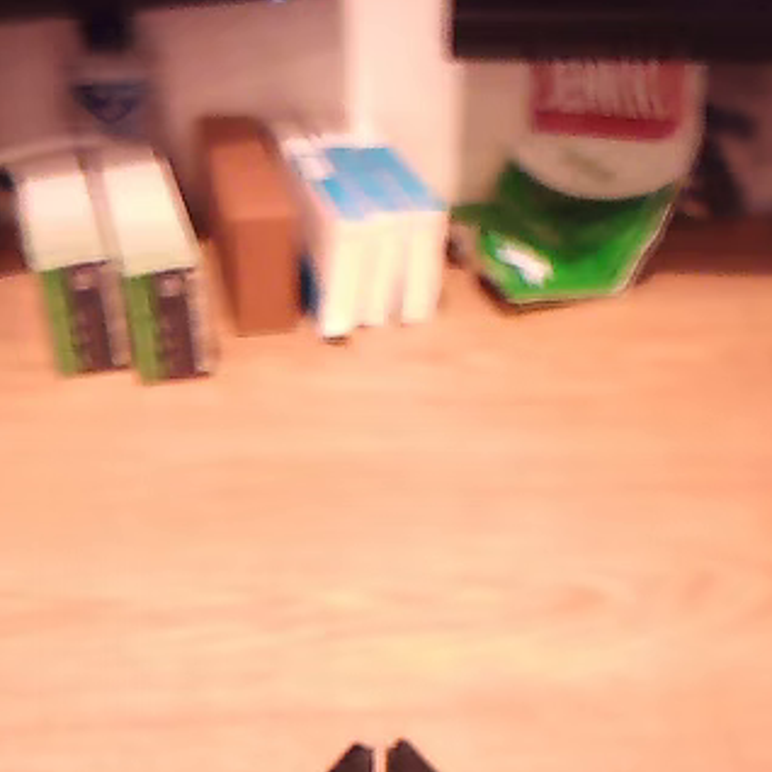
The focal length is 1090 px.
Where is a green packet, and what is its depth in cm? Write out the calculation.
Location: (581, 219)
Opposite edges: (464, 226), (647, 254)
Size in pixels = √((647 - 464)² + (254 - 226)²) = 185 px
Physical size ≈ 8.9 cm
Depth = focal length × physical size / size in pixels = 1090 × 8.9 / 185 = 52.4 cm
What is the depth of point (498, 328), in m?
0.498
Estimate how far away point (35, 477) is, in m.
0.404
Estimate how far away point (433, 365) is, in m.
0.472
